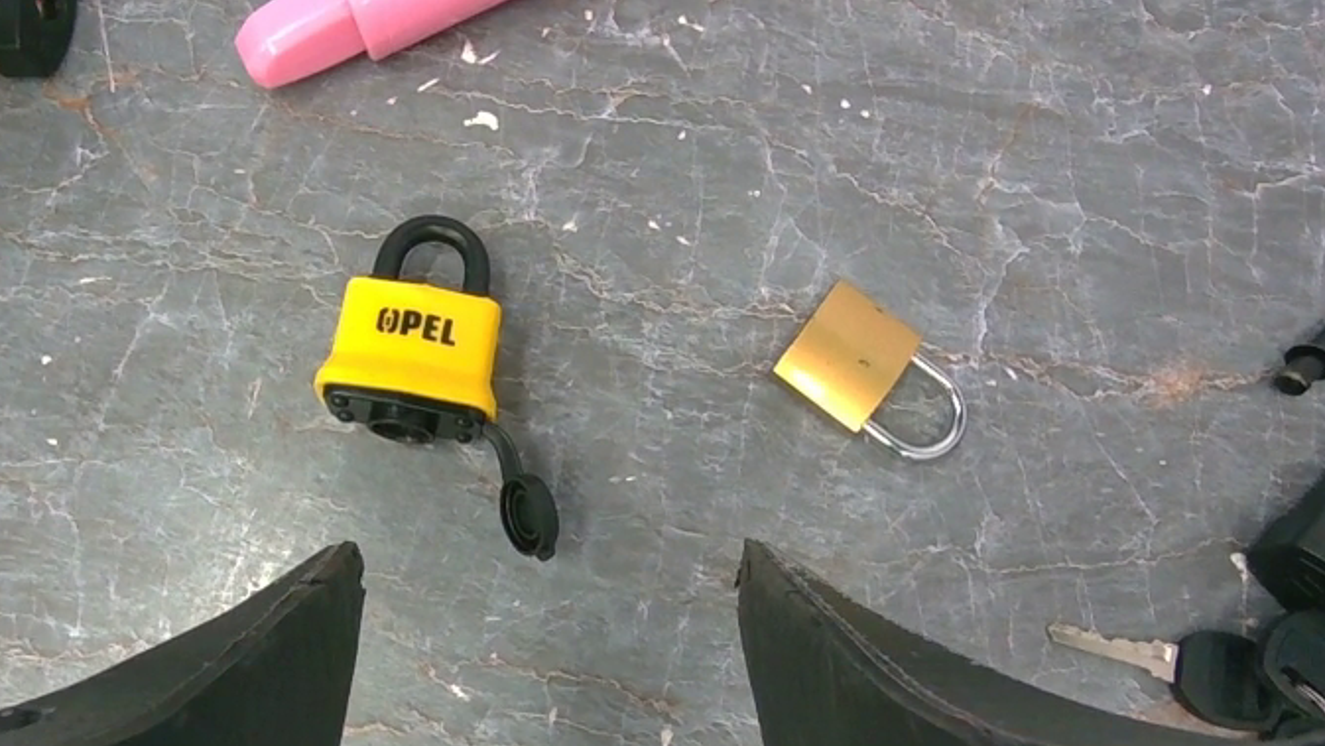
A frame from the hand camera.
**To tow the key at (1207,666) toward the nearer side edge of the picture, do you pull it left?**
No.

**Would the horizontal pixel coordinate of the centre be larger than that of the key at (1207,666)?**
No.

